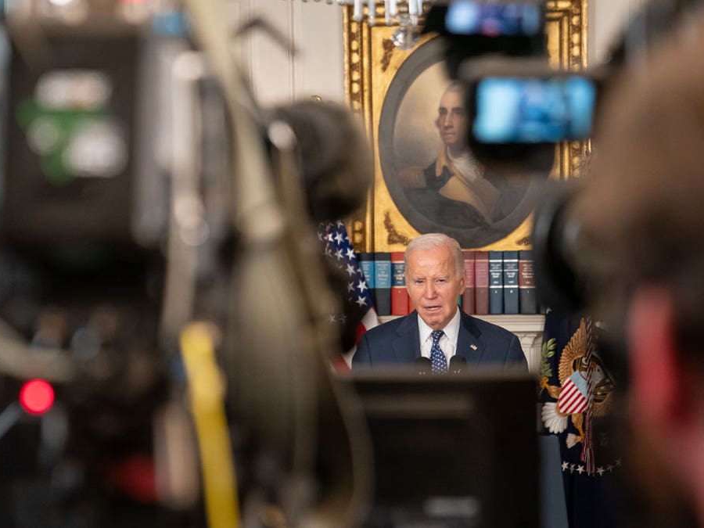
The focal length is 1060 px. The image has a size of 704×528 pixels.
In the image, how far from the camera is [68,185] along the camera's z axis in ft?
3.28

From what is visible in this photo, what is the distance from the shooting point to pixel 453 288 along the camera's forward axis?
389cm

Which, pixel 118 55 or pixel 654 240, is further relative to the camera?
pixel 118 55

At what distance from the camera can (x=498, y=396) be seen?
4.11 feet

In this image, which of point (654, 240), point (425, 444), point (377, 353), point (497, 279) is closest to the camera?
point (654, 240)

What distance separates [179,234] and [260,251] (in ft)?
0.30

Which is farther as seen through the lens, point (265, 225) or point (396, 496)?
point (396, 496)

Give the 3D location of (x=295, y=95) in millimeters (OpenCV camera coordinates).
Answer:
(-315, -936, 5903)

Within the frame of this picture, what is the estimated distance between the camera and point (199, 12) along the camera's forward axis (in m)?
1.02

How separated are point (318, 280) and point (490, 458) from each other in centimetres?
31

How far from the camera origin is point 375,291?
592cm

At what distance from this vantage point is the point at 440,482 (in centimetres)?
125

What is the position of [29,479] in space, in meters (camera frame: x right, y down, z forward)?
(-0.37, 0.25, 1.21)

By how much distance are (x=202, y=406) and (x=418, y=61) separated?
206 inches

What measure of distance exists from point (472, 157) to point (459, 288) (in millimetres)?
2641

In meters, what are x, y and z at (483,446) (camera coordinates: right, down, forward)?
(0.15, 0.22, 1.25)

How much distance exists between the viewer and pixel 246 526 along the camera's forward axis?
1078mm

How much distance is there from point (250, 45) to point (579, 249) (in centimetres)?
506

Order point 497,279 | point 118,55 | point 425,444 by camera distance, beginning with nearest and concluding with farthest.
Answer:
point 118,55
point 425,444
point 497,279

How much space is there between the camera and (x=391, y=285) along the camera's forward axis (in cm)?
593

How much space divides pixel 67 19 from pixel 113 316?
296 mm

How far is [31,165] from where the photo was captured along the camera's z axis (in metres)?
1.01

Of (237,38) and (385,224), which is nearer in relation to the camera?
(237,38)
